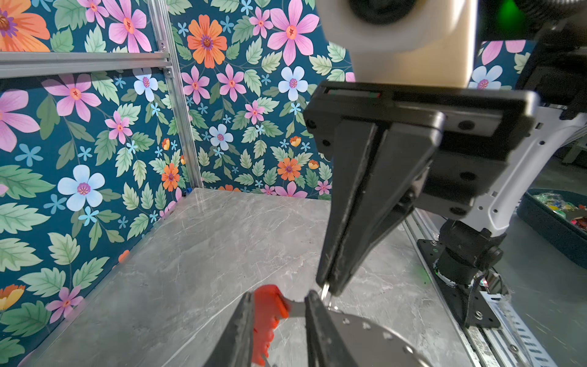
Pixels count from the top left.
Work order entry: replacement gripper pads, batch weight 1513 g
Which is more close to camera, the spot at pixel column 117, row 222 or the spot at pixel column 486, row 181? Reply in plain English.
That's the spot at pixel column 486, row 181.
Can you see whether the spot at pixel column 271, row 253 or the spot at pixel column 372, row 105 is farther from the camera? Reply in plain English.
The spot at pixel column 271, row 253 is more distant.
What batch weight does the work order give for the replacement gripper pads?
The batch weight is 1513 g.
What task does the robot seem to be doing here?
Handling a small object on a table
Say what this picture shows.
A robot gripper with dark fingers reaches down to a grey tabletop, with a bright floral-patterned backdrop behind it.
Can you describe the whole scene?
A robot arm with a black gripper works over a grey, marble-look table, close to a red-orange item and a curved grey object. Behind the table are dark teal panels covered in pink, orange and white flowers with green leaves. Another piece of robotic equipment stands on a metal rail at the right.
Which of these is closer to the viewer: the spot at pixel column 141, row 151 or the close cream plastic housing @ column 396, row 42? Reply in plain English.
The close cream plastic housing @ column 396, row 42, it seems.
